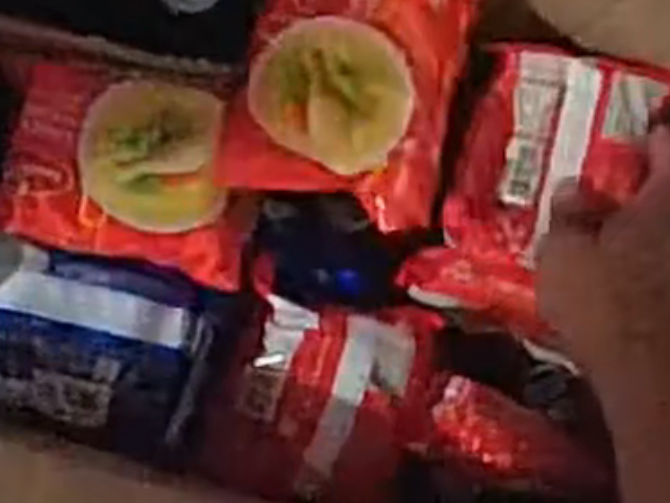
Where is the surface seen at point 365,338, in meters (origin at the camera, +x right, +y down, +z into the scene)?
(0.014, 0.041, 0.638)

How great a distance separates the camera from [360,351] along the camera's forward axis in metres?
0.637

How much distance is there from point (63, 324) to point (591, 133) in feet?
0.862

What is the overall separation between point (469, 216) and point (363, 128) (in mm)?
77

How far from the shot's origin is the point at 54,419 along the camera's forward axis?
1.935 ft

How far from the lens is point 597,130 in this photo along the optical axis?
649 mm

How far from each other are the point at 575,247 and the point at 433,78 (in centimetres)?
10.3

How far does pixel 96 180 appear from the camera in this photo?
60.9 centimetres

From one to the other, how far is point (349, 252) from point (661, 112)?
168 mm

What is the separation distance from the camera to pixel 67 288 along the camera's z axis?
1.958 ft

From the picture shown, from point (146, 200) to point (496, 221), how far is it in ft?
0.556

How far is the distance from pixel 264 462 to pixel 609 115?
23.4 cm

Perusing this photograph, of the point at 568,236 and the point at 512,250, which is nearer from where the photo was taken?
the point at 568,236

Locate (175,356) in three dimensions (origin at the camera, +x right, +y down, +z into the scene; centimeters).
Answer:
(-7.2, 4.7, 60.8)

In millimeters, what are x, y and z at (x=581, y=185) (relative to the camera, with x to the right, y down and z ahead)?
(117, -31, 647)

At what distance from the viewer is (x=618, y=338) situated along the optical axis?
541mm

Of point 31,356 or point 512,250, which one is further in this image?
point 512,250

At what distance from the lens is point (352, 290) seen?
0.665 m

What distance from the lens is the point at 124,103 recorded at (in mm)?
620

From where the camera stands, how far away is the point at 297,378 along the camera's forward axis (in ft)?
2.089
